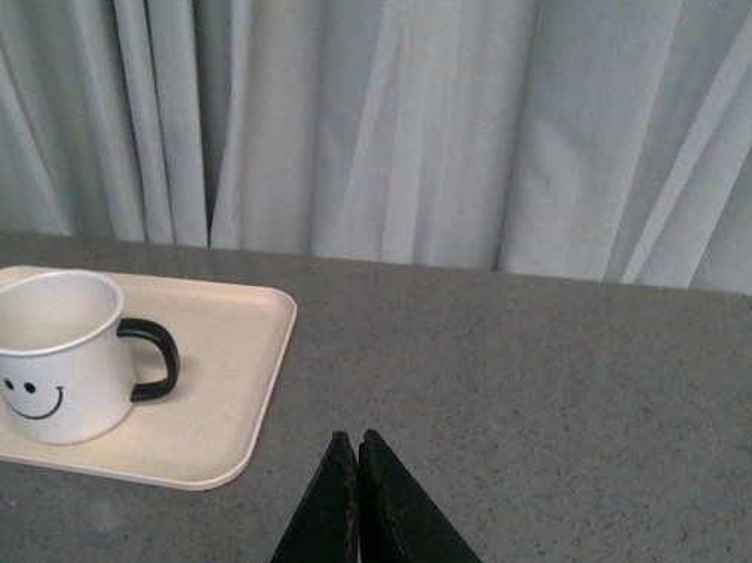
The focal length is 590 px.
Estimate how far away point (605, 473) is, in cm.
38.2
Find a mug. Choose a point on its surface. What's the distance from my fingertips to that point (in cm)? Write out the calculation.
Where the fingertips would meet: at (355, 449), depth ≈ 10.0 cm
Mug: at (49, 331), depth ≈ 42.8 cm
Ahead = object depth − fingertip depth = 42.8 − 10.0 = 32.8 cm
Right of the fingertips ≈ -19.6 cm
Down from the fingertips ≈ -1.2 cm
Straight-line distance = √(ahead² + right² + down²) = √(32.8² + (-19.6)² + (-1.2)²) = 38.2 cm
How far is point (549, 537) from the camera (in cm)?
34.3
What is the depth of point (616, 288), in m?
0.57
